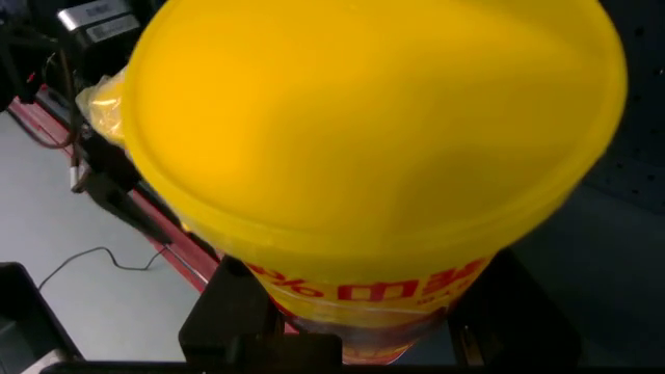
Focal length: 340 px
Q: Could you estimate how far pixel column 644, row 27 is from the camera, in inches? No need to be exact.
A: 11 inches
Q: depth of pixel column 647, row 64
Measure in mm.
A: 297 millimetres
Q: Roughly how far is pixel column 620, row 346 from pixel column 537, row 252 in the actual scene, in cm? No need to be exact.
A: 9 centimetres
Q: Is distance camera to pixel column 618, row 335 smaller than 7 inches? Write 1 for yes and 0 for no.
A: 0
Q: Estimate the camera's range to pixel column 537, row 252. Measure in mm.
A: 337 millimetres
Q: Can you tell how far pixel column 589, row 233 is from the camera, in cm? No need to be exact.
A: 34 centimetres
